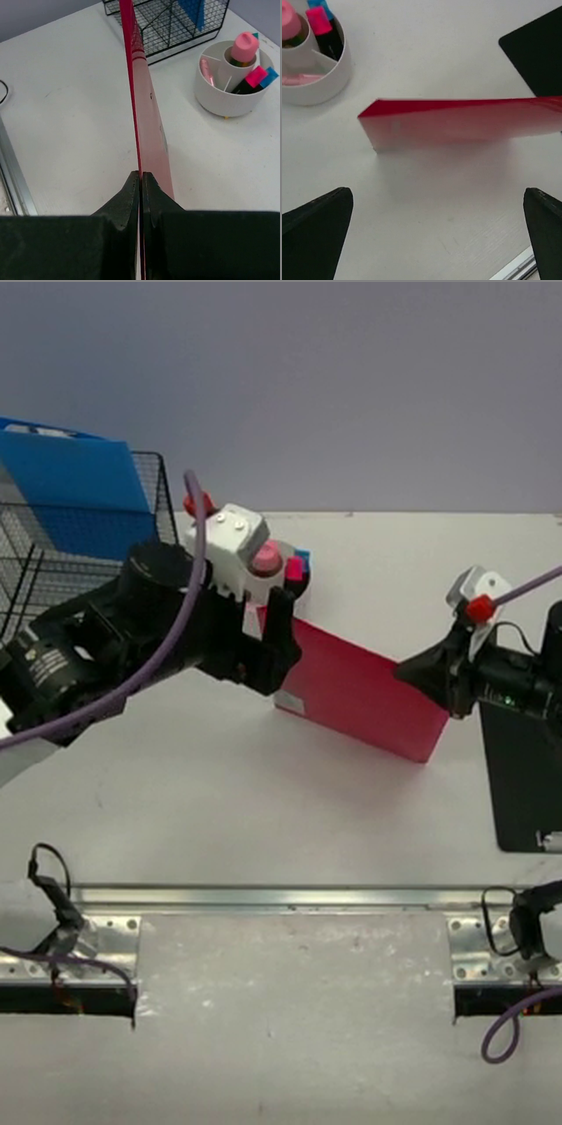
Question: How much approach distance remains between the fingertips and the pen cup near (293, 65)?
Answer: 0.289 metres

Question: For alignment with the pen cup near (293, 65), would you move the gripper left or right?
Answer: Left

